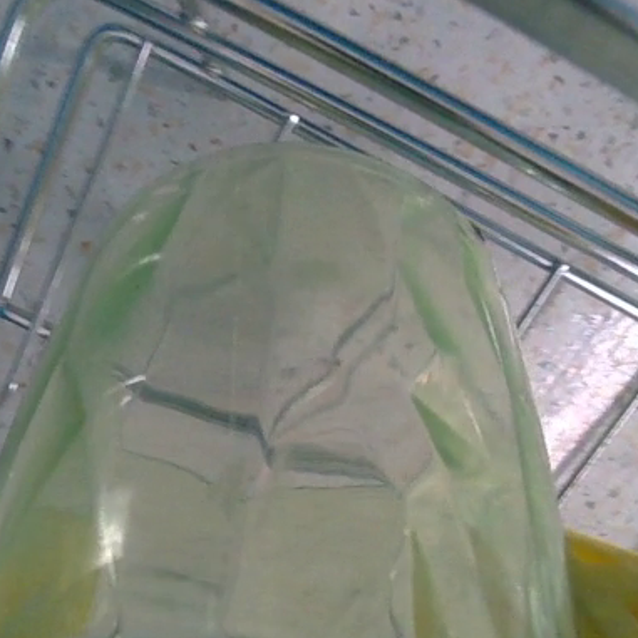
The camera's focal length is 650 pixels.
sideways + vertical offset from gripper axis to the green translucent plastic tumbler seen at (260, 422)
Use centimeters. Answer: Translate 0.1 centimetres left and 3.4 centimetres up.
